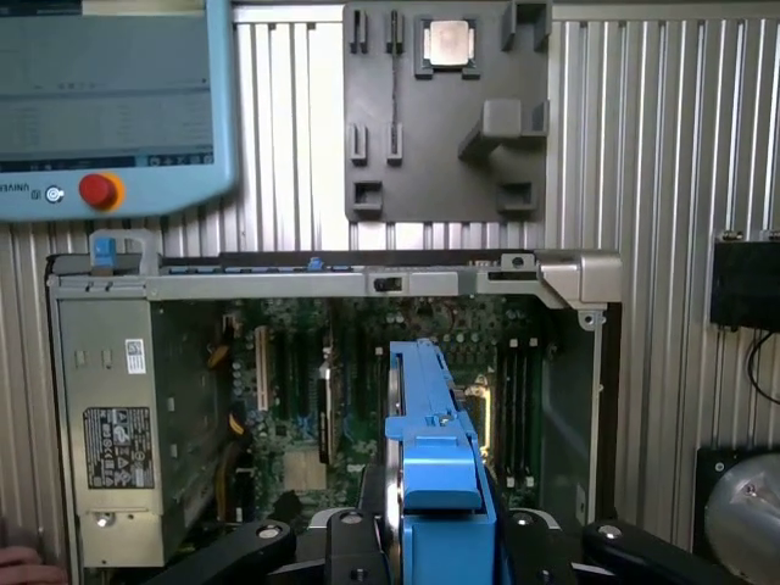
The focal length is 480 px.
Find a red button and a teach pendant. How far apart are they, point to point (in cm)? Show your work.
Red button: pixel (98, 191), depth ≈ 43.8 cm
Teach pendant: pixel (110, 111), depth ≈ 45.9 cm
Gap in the image plane ≈ 8.3 cm
Depth gap = 45.9 − 43.8 = 2.1 cm
Total distance = √(gap in the image plane² + depth gap²) = √(8.3² + 2.1²) = 8.6 cm
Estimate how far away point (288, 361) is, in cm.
49.8
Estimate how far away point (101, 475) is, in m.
0.36
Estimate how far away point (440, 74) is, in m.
0.48
